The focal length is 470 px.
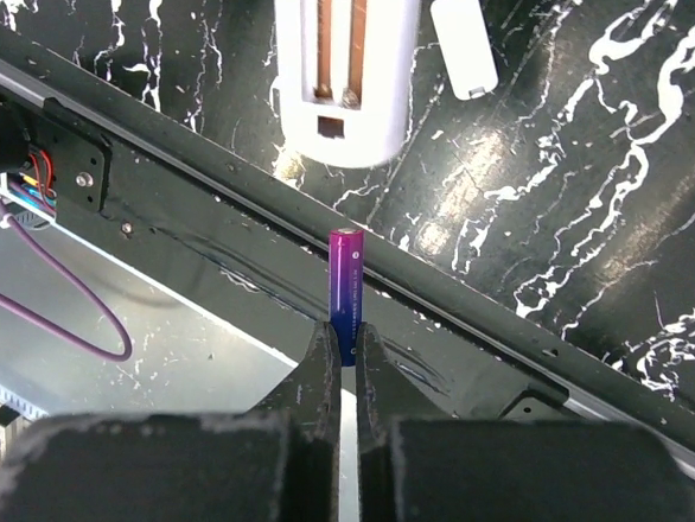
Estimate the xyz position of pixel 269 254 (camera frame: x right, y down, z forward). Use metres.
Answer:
(-0.067, -0.005, 0.407)

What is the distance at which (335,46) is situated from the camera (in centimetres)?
15.0

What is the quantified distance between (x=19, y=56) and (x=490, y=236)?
42.1cm

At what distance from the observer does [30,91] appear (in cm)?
41.0

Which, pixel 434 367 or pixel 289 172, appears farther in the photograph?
pixel 434 367

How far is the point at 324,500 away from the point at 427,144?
294mm

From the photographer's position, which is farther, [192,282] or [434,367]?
[192,282]

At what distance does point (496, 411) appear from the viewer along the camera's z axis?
1.319 feet

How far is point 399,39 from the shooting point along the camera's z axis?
138 millimetres

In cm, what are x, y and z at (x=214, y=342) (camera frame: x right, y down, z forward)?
(-13.7, 8.4, 47.7)

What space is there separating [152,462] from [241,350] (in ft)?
1.491

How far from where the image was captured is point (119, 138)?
1.338 ft

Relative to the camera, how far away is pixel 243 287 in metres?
0.429

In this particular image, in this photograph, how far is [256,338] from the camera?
0.454m

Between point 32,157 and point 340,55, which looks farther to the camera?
point 32,157

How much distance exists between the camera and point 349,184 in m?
0.356

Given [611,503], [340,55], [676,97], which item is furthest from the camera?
[676,97]

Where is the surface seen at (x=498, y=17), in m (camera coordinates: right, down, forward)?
(0.090, -0.145, 0.276)

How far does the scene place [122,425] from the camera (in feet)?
0.111

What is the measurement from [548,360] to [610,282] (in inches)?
3.52

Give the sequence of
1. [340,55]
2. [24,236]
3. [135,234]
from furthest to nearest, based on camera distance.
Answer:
[24,236]
[135,234]
[340,55]

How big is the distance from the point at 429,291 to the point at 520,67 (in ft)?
0.585

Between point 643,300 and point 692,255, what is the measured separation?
1.70 inches
